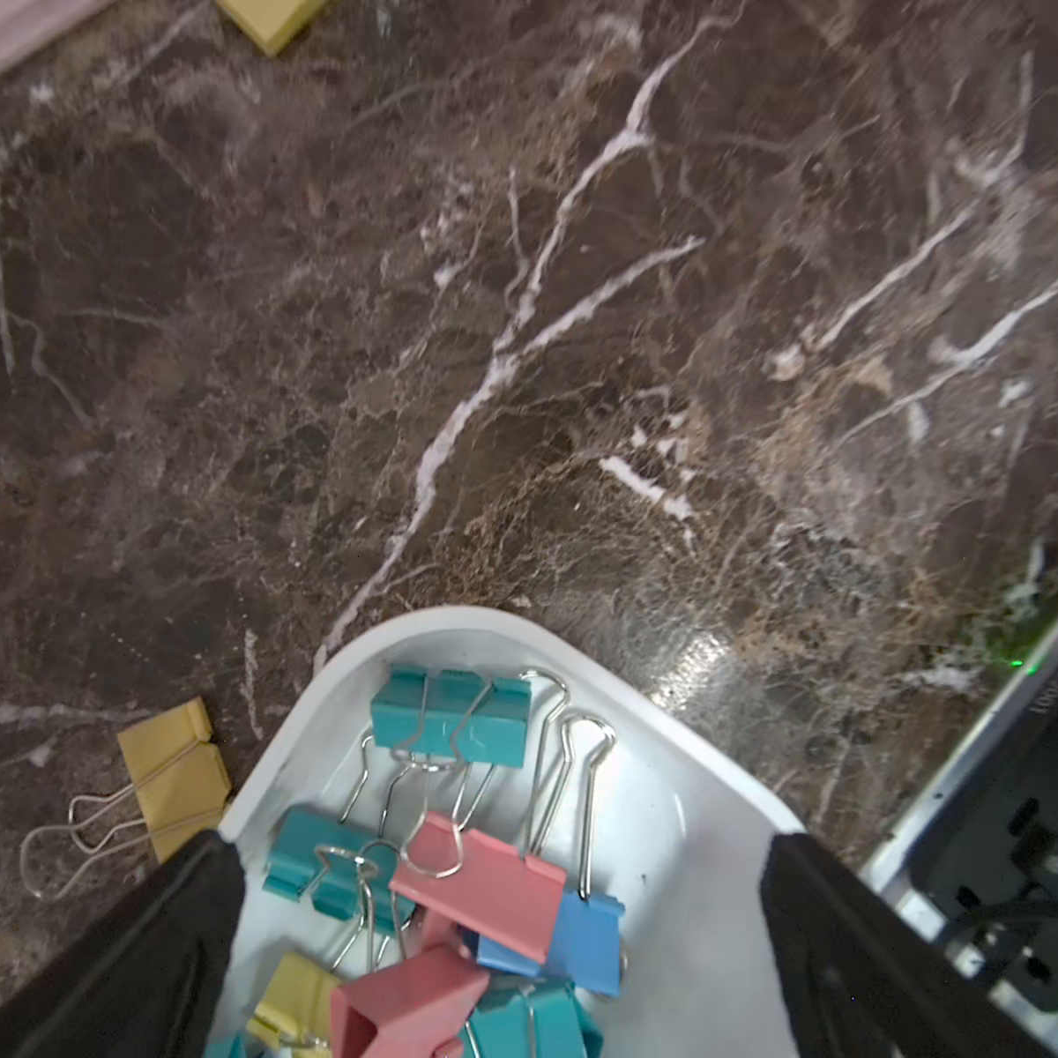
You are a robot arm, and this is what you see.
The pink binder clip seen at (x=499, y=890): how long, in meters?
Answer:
0.049 m
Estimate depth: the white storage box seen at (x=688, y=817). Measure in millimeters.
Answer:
216 mm
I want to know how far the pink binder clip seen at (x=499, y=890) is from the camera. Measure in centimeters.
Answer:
18.5 cm
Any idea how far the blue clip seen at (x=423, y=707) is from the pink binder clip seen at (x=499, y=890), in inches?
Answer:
2.3 in
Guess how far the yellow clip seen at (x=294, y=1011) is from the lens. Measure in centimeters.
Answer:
19.6 cm
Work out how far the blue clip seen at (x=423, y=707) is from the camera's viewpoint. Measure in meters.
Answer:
0.195 m
